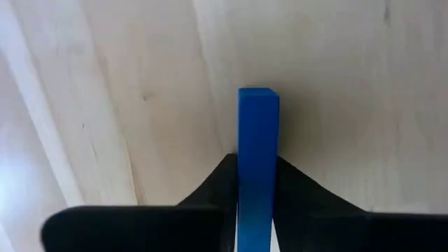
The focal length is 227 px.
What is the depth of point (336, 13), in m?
0.086
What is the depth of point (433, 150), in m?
0.096
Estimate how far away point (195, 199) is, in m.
0.063
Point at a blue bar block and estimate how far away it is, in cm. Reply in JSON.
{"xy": [258, 140], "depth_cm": 8.1}
